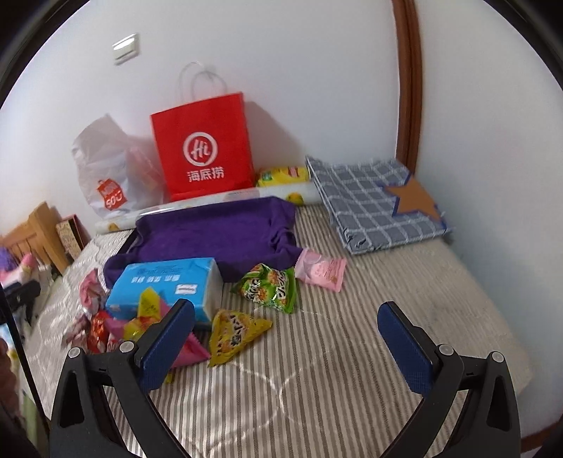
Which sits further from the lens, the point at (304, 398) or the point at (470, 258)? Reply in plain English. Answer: the point at (470, 258)
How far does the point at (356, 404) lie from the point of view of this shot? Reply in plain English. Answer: Roughly 16.2 centimeters from the viewpoint.
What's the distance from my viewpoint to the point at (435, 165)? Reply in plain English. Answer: I'd say 46.2 centimeters.
